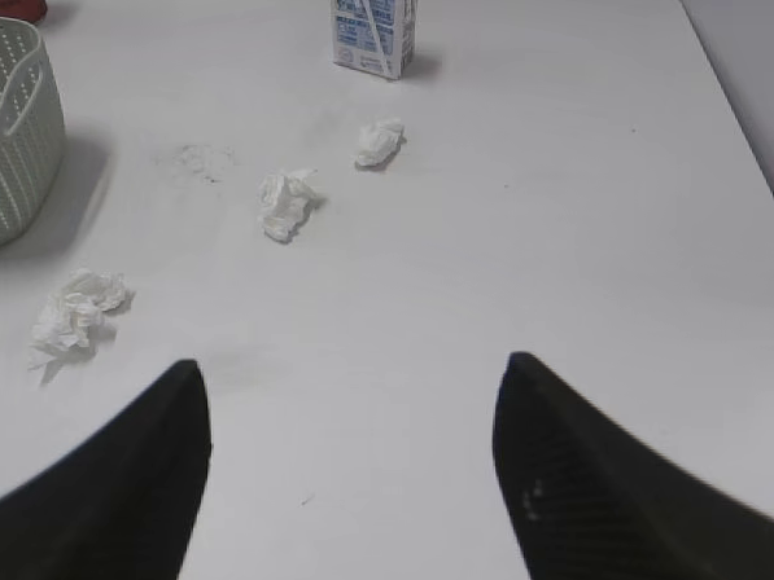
Prompt: do i go right to grab the basket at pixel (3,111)?
Response: No.

Prompt: In the direction the gripper is pointing, how far off is the basket?
Response: About 27.1 cm.

Prompt: In the gripper's frame, what's the up/down move from the current aim to the basket?
Response: A correction of 0.9 cm up.

